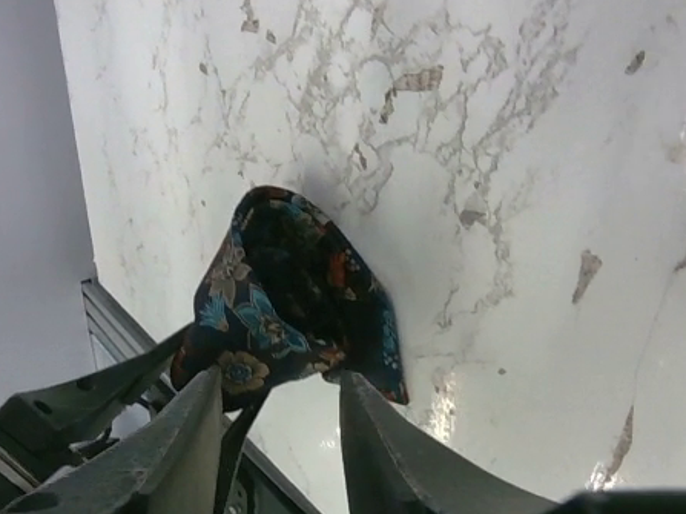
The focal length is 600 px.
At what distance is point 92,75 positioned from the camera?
53.6 centimetres

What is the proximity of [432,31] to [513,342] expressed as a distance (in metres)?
0.127

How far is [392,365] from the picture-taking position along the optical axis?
301mm

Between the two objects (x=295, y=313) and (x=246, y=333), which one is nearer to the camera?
(x=246, y=333)

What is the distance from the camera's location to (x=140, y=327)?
2.045ft

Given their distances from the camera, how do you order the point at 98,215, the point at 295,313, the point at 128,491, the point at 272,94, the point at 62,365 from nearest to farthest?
the point at 128,491
the point at 295,313
the point at 272,94
the point at 98,215
the point at 62,365

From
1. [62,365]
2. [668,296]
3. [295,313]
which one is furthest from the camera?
[62,365]

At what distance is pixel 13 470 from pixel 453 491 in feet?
0.609

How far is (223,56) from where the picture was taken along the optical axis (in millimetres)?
361

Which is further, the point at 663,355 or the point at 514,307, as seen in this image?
the point at 514,307

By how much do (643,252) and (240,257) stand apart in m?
0.161

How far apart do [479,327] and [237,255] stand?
0.112 meters

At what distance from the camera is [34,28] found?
2.021ft

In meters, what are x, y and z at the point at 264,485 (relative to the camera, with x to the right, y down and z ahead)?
(-0.063, 0.185, 0.469)

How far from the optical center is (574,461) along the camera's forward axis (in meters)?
0.239

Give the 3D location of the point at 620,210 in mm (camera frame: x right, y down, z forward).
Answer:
(89, -14, 204)

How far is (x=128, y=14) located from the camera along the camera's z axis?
447 millimetres

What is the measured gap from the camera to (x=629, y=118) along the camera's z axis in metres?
0.195

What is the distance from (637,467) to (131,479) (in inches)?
7.87

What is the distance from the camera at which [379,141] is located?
27.9cm

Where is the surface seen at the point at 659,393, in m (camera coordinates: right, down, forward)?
(0.106, 0.046, 0.207)

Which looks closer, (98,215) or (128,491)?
(128,491)

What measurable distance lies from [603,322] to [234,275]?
15.2cm
